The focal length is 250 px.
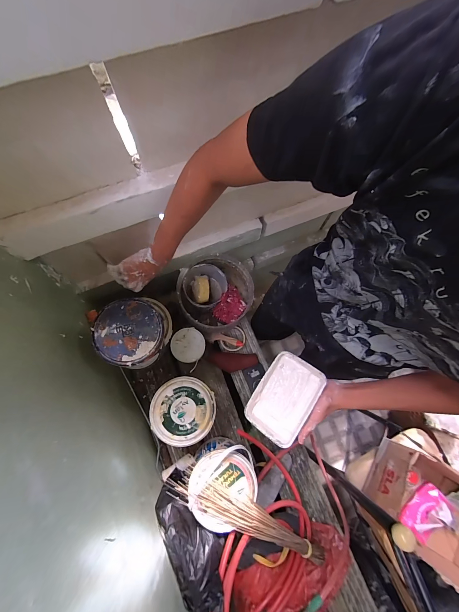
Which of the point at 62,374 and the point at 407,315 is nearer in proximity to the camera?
the point at 407,315

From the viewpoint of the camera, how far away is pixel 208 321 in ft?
3.242

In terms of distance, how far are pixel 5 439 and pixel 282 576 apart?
938mm

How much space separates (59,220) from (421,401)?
73.3cm

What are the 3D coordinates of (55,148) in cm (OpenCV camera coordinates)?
(-26.7, -24.3, 38.2)

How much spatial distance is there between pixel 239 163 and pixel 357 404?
0.476 metres

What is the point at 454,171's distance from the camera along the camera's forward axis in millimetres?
165

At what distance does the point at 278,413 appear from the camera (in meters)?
0.549

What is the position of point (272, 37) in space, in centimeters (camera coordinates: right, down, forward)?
(5.8, -36.2, 33.5)

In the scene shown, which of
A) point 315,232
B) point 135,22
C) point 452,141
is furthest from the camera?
point 315,232

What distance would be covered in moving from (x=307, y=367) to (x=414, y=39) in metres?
0.490

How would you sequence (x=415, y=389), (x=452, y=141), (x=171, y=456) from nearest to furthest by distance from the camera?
1. (x=452, y=141)
2. (x=415, y=389)
3. (x=171, y=456)

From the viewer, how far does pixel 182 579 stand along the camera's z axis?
24.59 inches

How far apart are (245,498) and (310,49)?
36.94 inches

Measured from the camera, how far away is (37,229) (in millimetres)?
457

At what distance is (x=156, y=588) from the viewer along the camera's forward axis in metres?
0.548

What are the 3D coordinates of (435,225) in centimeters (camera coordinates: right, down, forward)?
(16.0, -6.3, 19.3)

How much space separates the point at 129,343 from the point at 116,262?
24.1cm

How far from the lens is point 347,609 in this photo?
0.756 metres

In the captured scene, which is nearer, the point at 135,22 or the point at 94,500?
the point at 135,22

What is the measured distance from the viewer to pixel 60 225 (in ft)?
1.530

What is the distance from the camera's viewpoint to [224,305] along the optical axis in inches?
33.40

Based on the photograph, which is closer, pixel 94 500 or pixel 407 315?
pixel 407 315
